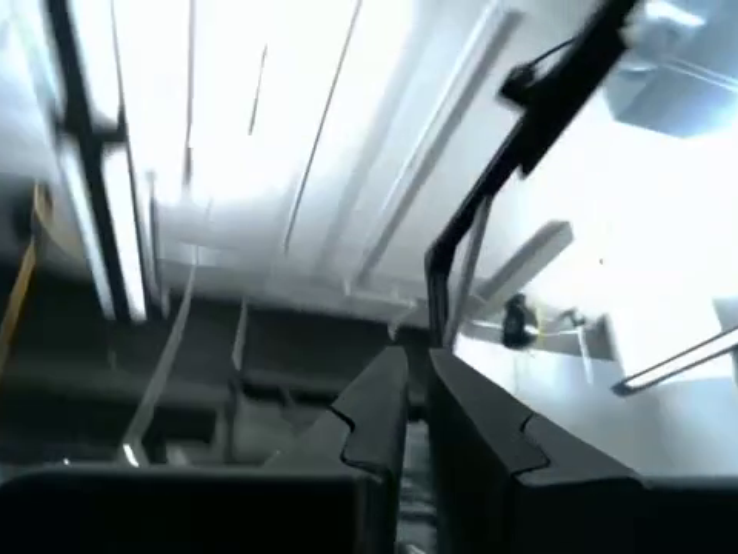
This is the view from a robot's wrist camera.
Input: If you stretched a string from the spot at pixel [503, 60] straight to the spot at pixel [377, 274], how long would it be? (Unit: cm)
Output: 129.3cm.
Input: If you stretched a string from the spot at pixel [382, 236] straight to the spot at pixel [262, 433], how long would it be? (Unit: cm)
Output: 156.9cm.
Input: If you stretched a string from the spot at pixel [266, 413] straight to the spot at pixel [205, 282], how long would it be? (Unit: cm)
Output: 90.1cm.
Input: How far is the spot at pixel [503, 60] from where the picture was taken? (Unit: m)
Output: 1.320m.
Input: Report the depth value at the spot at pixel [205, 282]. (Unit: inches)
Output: 104.7in.
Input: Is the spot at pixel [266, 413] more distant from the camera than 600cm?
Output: No.
